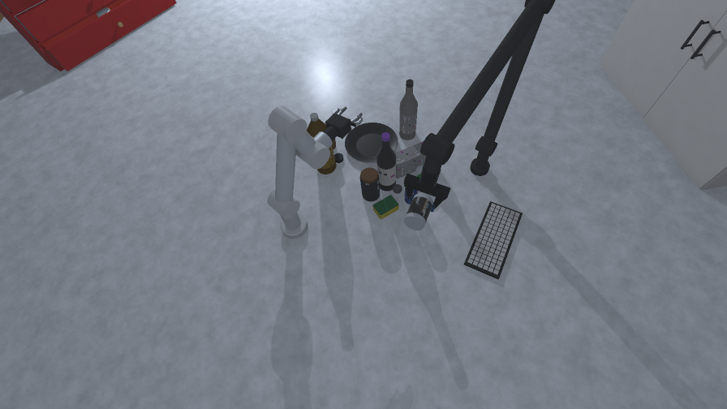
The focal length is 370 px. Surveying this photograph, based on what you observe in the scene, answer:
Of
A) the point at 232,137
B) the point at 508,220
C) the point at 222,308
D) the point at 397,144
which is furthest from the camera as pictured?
the point at 232,137

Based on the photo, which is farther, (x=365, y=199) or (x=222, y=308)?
(x=365, y=199)

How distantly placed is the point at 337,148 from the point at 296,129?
0.612 metres

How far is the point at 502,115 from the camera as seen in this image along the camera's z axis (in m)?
1.323

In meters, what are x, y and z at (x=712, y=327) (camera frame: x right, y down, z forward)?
(1.126, 0.396, 1.192)

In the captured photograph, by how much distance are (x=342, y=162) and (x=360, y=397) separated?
0.943m

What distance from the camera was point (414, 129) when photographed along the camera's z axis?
166.2 cm

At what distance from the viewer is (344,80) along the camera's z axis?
195.9 centimetres

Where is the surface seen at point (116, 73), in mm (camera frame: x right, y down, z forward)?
(-1427, -757, 2135)

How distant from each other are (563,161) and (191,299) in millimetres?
1600

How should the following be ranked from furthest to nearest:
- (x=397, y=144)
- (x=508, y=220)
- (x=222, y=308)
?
(x=397, y=144), (x=508, y=220), (x=222, y=308)

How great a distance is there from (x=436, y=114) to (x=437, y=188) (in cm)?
85.7

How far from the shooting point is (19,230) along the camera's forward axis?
1591mm

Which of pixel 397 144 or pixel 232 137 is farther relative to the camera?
pixel 232 137

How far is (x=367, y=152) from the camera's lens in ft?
5.506

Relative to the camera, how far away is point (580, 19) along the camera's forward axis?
2.097 metres

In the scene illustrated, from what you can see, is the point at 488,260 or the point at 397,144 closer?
the point at 488,260

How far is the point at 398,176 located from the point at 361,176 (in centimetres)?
21.8

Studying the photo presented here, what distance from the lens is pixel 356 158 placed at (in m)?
1.642

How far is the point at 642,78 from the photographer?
1636mm

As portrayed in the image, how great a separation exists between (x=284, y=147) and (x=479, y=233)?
0.794 metres

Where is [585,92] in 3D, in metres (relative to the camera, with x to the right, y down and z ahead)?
(1.074, -0.544, 1.790)

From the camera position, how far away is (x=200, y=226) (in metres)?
1.536
